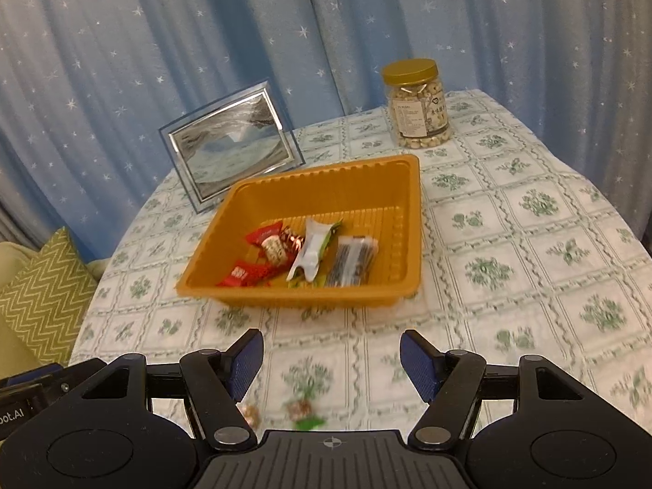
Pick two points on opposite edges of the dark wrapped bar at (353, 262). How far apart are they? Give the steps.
True size ≈ 4.1 cm
Edge pixels: (334, 257), (368, 267)
Size in pixels = √((368 − 334)² + (267 − 257)²) = 35 px
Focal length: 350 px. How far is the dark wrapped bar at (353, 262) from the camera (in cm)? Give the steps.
Depth = focal length × true size ÷ size in pixels = 350 × 4.1 ÷ 35 = 41.0 cm
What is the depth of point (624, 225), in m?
0.310
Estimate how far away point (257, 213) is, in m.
0.505
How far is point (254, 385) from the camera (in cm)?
32.5
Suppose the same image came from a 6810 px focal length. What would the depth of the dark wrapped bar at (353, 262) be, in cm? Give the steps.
Depth = focal length × true size ÷ size in pixels = 6810 × 4.1 ÷ 35 = 797.7 cm
